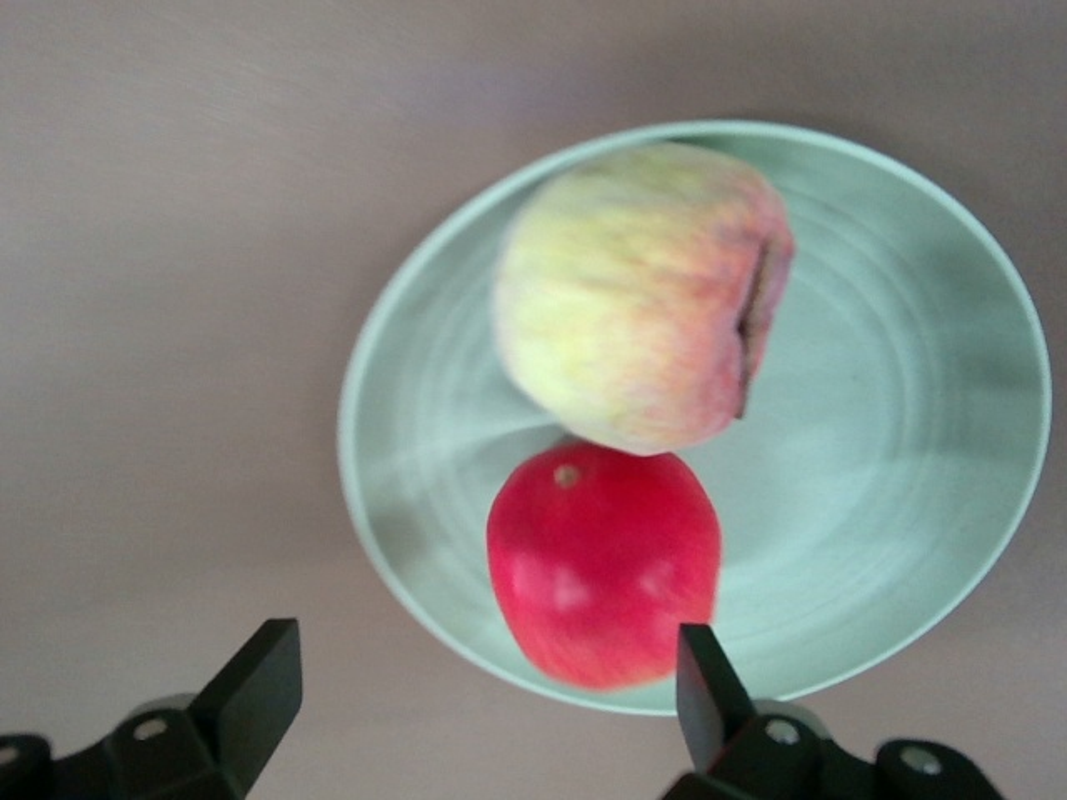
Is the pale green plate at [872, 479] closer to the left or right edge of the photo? right
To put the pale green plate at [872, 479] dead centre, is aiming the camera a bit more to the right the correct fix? yes
